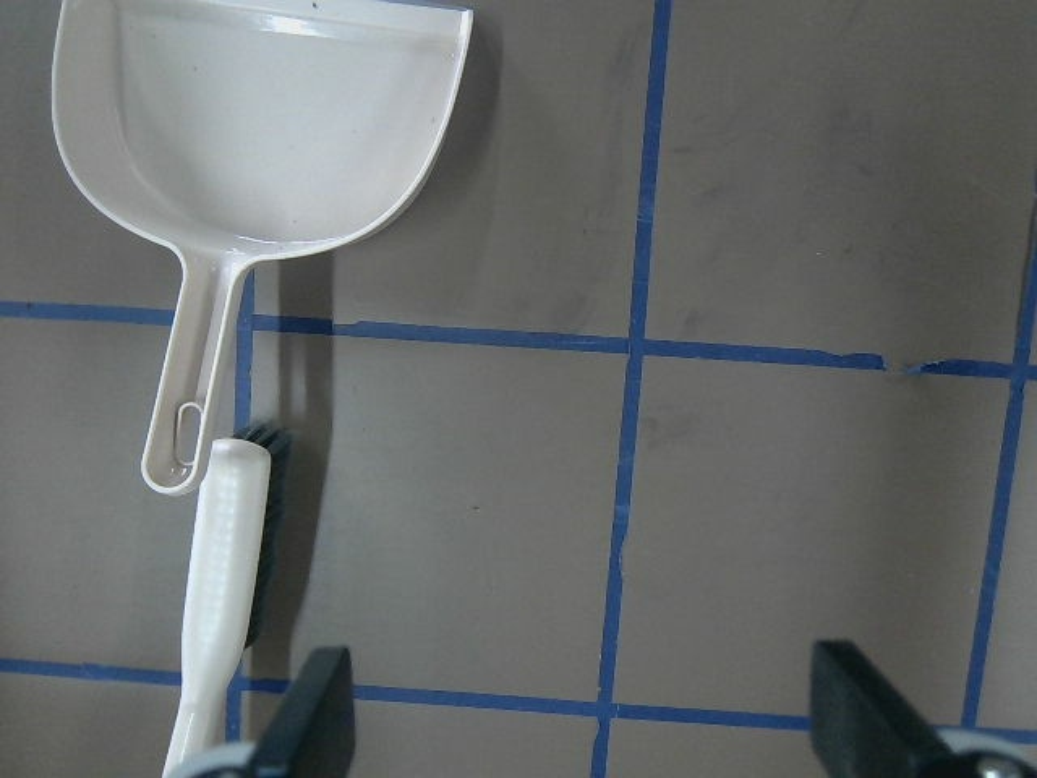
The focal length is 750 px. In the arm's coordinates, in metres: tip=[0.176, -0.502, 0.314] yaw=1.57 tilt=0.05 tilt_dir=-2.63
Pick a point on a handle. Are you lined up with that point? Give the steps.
Handle: at (174, 462)
Spot straight below the gripper: (556, 458)
Error right in the image ≈ -0.213 m
Error up in the image ≈ 0.010 m
Image right, in the arm's axes = (cos(yaw), sin(yaw)) = (cos(1.57), sin(1.57)) = (0.001, 1.000)
Image up, in the arm's axes = (-sin(yaw), cos(yaw)) = (-1.000, 0.001)
Move = error right × image right + error up × image up = -0.213 × (0.001, 1.000) + 0.010 × (-1.000, 0.001) = (-0.010, -0.213) m
Goal = tip + move = (0.176, -0.502) + (-0.010, -0.213) = (0.166, -0.715) m
Length of the move = √((-0.010)² + (-0.213)²) = 0.213 m
Lined up (within 0.02 m)? 0.213 ≥ 0.02, so no
